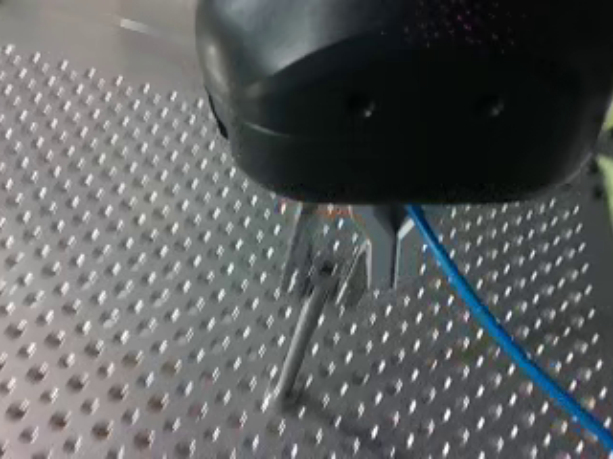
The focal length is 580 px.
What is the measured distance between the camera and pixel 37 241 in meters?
0.34

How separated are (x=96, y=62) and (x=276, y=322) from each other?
0.25 m

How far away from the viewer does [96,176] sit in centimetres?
38.2

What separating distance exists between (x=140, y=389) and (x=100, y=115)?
206 millimetres

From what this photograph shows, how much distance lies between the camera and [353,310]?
350 mm

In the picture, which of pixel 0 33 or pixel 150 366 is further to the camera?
pixel 0 33

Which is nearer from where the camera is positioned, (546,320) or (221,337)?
(221,337)

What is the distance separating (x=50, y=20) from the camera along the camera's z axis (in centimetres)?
47.1

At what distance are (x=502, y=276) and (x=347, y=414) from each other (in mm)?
153

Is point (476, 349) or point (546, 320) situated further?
point (546, 320)

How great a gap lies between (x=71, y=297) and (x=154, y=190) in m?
0.09

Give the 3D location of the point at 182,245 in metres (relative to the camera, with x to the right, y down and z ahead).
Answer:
(-0.075, 0.010, 0.362)

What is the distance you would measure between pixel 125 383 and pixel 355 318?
0.13 metres

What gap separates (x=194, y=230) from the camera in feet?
1.21

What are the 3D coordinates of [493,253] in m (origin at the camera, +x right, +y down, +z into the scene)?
(0.132, 0.017, 0.402)

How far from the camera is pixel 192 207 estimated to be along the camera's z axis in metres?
0.38

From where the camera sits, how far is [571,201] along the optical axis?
0.45 meters

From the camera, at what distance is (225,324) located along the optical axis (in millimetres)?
331

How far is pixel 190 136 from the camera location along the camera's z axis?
0.42m

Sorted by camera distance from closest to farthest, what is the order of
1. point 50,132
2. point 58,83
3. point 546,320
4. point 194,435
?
point 194,435 < point 546,320 < point 50,132 < point 58,83

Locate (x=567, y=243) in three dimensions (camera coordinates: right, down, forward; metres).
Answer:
(0.193, 0.011, 0.419)

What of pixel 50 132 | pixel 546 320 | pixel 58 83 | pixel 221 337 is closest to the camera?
pixel 221 337

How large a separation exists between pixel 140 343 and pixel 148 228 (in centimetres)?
7.8
